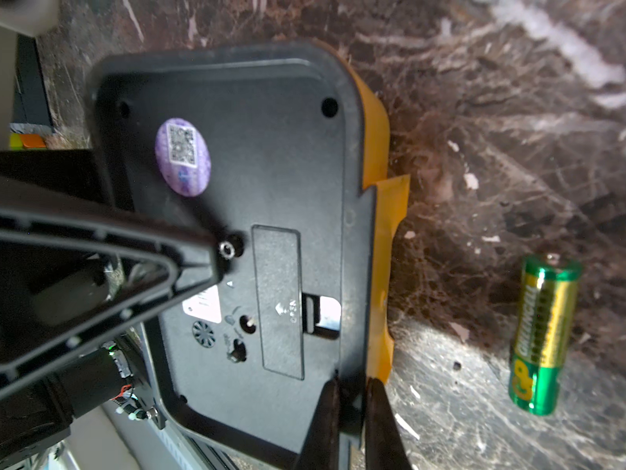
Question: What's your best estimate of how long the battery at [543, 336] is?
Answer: 5 centimeters

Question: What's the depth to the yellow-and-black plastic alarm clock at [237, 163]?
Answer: 9 centimeters

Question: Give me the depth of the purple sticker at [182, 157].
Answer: 10 centimeters

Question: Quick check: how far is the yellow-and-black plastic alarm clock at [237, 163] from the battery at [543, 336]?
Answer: 11 centimeters

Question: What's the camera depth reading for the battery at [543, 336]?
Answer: 8 centimeters

